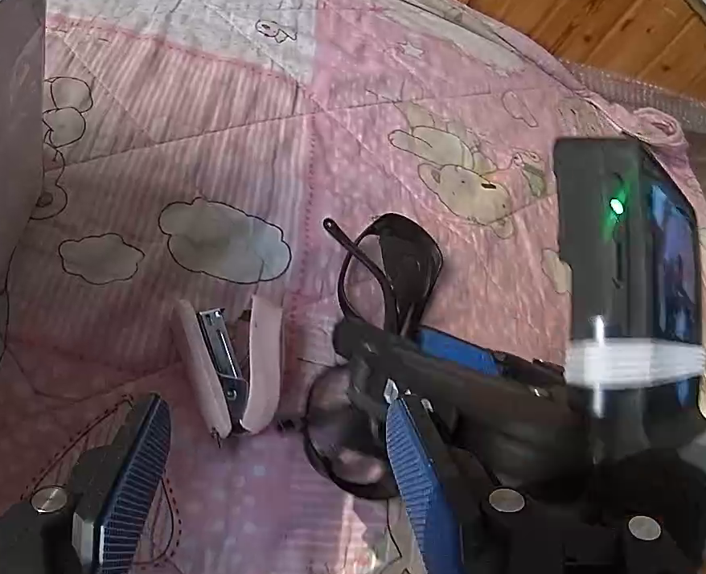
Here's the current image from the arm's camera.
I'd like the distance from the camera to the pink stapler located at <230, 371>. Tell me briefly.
Its depth is about 190 mm.
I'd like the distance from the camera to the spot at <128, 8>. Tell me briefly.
Its depth is about 287 mm.
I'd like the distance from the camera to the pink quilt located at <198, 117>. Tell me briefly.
Its depth is about 266 mm.
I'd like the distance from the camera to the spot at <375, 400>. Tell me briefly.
Its depth is about 157 mm.
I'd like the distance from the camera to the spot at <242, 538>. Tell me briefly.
Its depth is about 178 mm.
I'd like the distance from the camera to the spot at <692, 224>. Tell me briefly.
Its depth is about 149 mm.
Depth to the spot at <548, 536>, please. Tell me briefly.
I'd say 72 mm.
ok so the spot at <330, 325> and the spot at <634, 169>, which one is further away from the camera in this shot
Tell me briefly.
Looks like the spot at <330, 325>.
